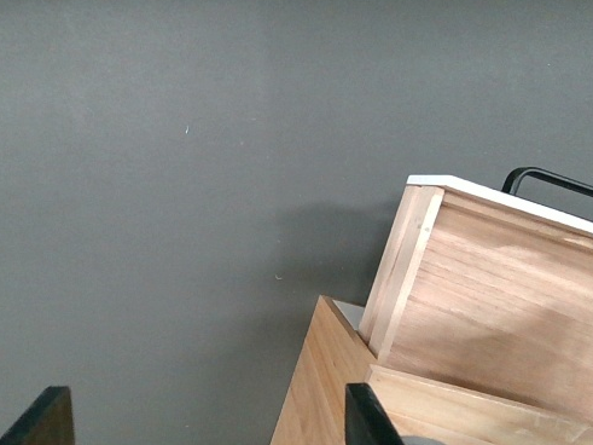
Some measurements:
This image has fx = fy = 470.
if the hand moves 55 centimetres straight ahead, does it still fall short of the black handle
=> No.
Work out how much the end effector should move sideways and vertically to point at the black handle.
=> 25.7 centimetres to the right, 9.6 centimetres up.
